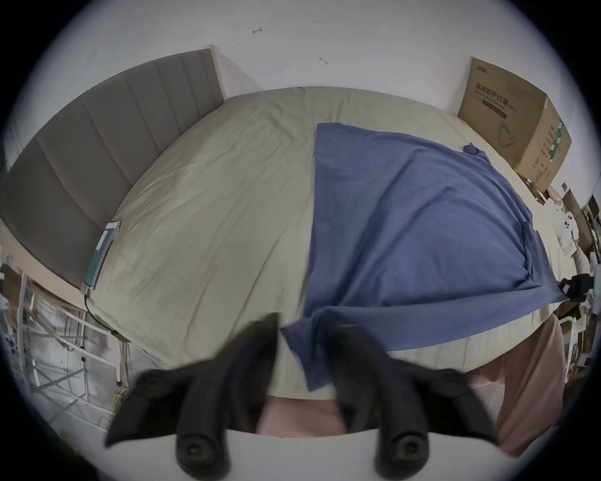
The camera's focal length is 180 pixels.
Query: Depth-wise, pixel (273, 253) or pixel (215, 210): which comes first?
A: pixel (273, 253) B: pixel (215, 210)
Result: A
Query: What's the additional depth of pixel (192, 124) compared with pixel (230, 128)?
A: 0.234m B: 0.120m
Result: B
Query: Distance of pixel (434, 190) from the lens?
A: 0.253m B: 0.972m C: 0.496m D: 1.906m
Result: A
